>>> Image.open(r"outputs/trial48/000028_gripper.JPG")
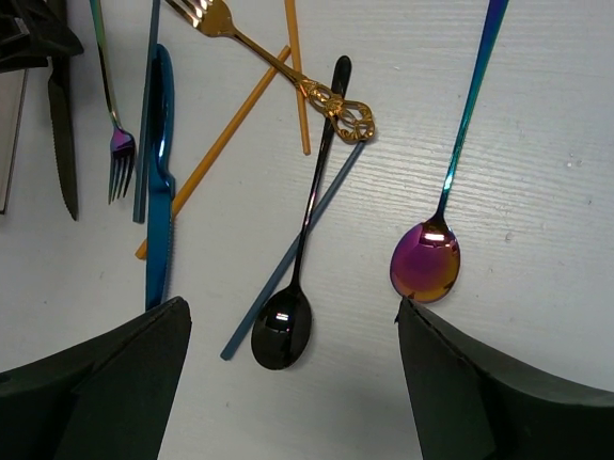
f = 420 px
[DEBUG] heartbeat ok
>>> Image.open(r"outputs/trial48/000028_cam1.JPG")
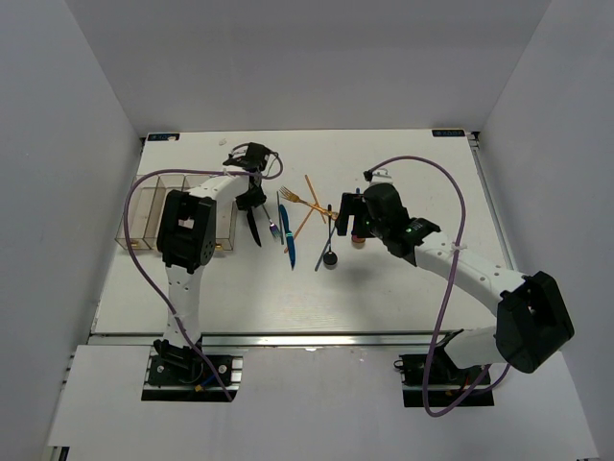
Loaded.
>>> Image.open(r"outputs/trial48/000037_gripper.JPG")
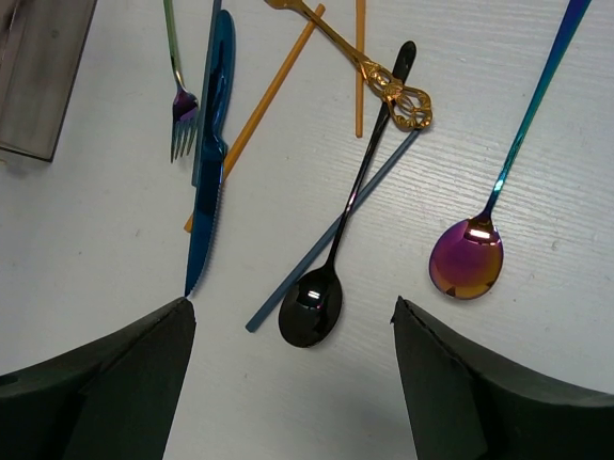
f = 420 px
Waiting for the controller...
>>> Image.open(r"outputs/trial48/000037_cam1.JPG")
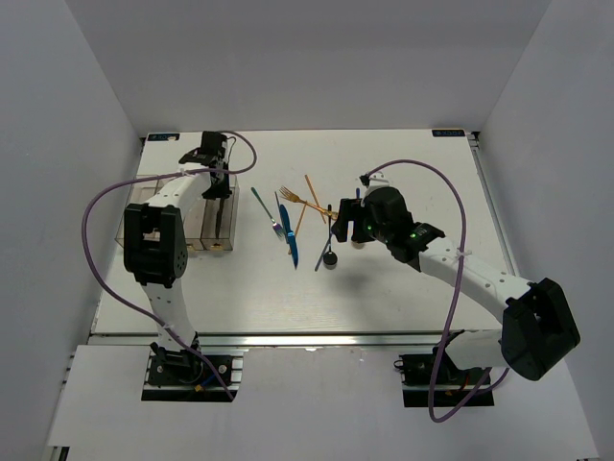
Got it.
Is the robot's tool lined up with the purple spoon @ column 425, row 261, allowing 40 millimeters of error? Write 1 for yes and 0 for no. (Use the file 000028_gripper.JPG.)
0
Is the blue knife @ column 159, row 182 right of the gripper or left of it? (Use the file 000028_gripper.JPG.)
Left.
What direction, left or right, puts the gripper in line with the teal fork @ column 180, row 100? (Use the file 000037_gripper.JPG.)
Left.
